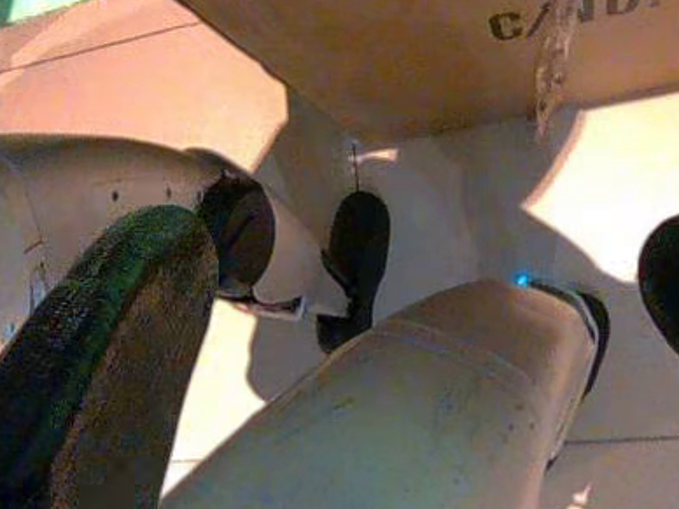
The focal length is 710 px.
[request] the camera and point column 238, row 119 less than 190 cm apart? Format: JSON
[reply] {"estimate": true}
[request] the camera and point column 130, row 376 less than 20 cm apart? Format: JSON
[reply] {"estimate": true}
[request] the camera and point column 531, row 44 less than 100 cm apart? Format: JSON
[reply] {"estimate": true}
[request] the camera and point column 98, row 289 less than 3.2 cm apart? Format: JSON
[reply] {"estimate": false}
